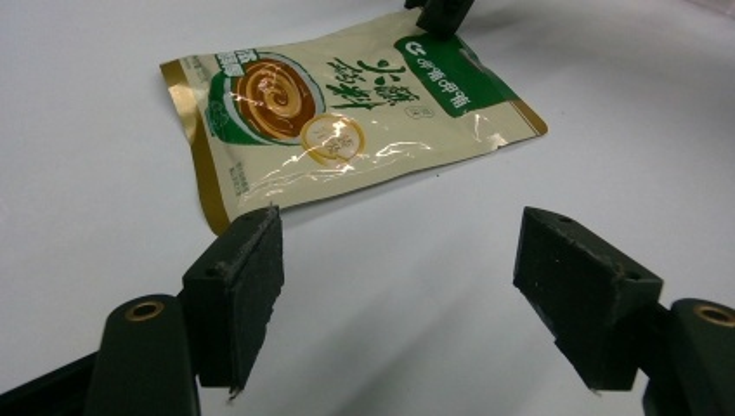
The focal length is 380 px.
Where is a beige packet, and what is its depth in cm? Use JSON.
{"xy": [366, 104], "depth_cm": 19.3}
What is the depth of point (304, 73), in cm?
19.7
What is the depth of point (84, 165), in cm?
16.9
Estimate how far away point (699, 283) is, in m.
0.160
